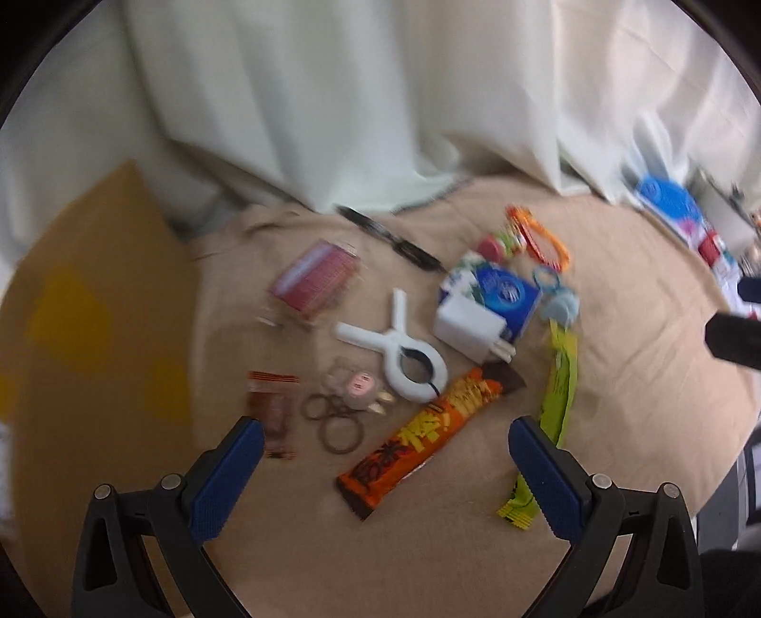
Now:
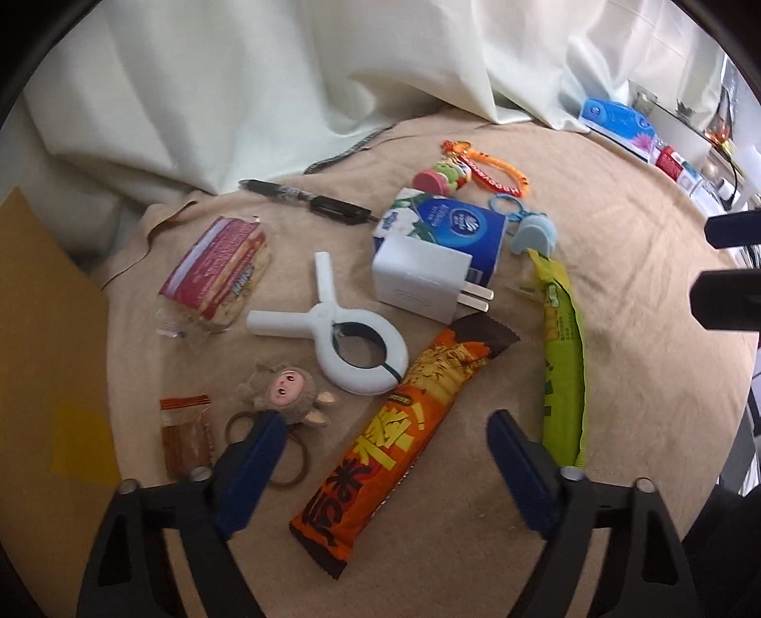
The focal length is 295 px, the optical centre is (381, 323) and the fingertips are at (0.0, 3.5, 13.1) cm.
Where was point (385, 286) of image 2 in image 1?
[442, 329]
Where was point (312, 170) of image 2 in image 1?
[398, 211]
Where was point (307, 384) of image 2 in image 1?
[375, 384]
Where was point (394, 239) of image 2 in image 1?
[455, 296]
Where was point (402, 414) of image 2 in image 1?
[435, 418]
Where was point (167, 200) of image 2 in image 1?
[268, 203]
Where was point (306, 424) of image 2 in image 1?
[367, 411]
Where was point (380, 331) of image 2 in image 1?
[432, 359]
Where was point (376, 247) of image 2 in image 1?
[441, 298]
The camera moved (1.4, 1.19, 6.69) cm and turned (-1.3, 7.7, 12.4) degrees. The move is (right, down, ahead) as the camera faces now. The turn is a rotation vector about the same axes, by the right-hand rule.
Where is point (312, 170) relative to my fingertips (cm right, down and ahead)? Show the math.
Match in image 1: (398, 211)
Lens distortion: too large to triangulate
Depth by eye ≈ 24.7 cm
Right of the camera ≈ -6.5 cm
Down from the camera ≈ -14.6 cm
Offset = (right, down, depth) - fingertips = (-6.5, -14.6, 24.7) - (0.0, 3.5, 13.1) = (-6.5, -18.1, 11.6) cm
Would closing now pinch that exact spot? no
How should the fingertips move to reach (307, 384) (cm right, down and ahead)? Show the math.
Match in image 1: (375, 384)
Lens distortion: too large to triangulate
Depth by eye ≈ 14.2 cm
Right of the camera ≈ -3.7 cm
Down from the camera ≈ 3.0 cm
Offset = (right, down, depth) - fingertips = (-3.7, 3.0, 14.2) - (0.0, 3.5, 13.1) = (-3.7, -0.5, 1.1) cm
Would closing now pinch that exact spot? maybe
